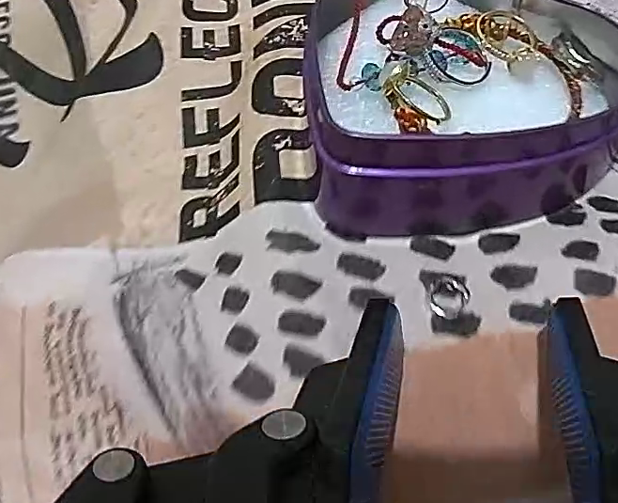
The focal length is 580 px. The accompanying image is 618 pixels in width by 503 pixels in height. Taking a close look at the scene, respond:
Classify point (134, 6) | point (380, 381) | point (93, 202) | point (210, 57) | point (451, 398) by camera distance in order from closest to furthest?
point (380, 381) < point (451, 398) < point (93, 202) < point (210, 57) < point (134, 6)

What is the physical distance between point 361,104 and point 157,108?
83 millimetres

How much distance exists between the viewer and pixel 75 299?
0.16 metres

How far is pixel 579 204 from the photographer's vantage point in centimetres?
15.2

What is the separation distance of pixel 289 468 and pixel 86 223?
0.12 metres

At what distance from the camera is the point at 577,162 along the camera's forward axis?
140 mm

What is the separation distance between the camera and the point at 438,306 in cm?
13.8

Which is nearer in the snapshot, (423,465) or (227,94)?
(423,465)

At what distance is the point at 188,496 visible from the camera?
0.266ft

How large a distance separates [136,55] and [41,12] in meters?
0.07

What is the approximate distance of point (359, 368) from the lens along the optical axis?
101mm

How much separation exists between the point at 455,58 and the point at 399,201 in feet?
0.17

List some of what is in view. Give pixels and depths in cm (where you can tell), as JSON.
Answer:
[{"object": "bedspread", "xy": [147, 131], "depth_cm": 18.9}, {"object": "purple heart-shaped tin", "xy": [476, 178], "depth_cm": 13.2}, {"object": "small silver ring", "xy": [448, 292]}, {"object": "red cord bracelet", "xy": [467, 55]}]

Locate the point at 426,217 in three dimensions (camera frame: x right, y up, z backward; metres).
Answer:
(0.030, 0.008, -0.143)

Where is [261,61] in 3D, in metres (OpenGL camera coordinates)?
(-0.018, 0.063, -0.190)

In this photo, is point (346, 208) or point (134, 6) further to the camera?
point (134, 6)

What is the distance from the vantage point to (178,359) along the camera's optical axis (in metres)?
0.14

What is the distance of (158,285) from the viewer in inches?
6.20
